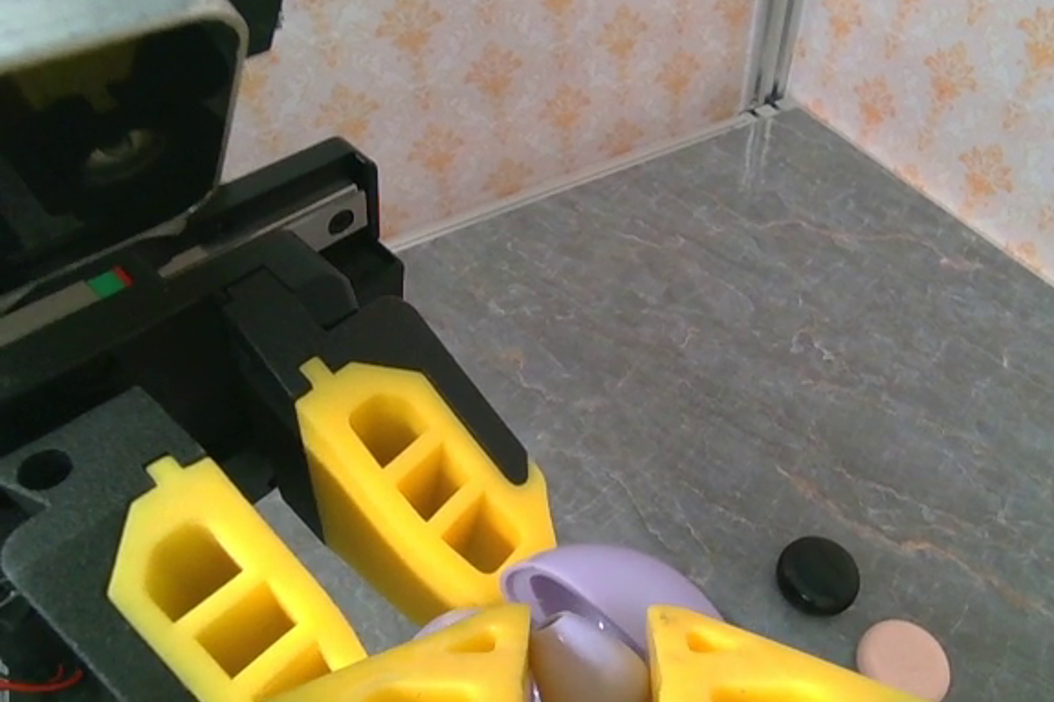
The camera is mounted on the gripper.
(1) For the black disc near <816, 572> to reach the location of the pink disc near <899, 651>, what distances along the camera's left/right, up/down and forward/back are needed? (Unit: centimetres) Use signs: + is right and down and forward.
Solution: (+3.8, +3.7, -2.9)
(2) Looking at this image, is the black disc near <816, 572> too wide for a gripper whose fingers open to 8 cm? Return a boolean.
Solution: false
